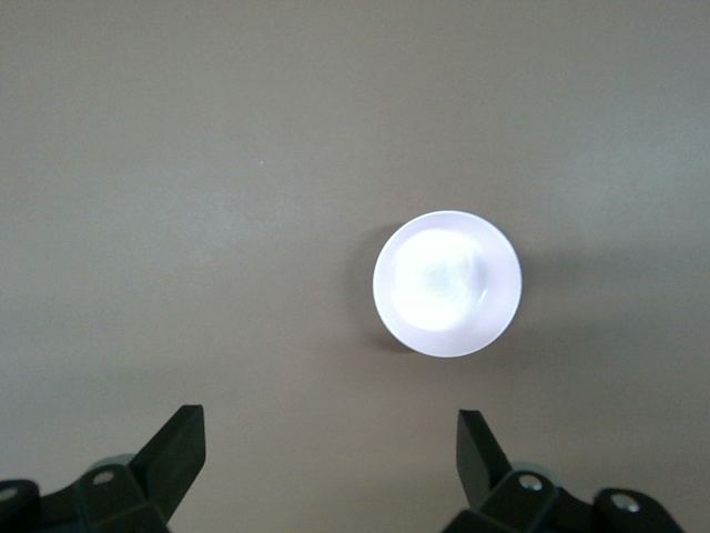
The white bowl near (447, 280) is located 248 mm from the end effector's fingertips.
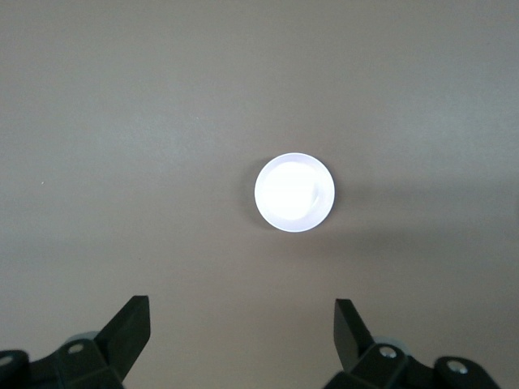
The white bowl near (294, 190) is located 358 mm from the end effector's fingertips.
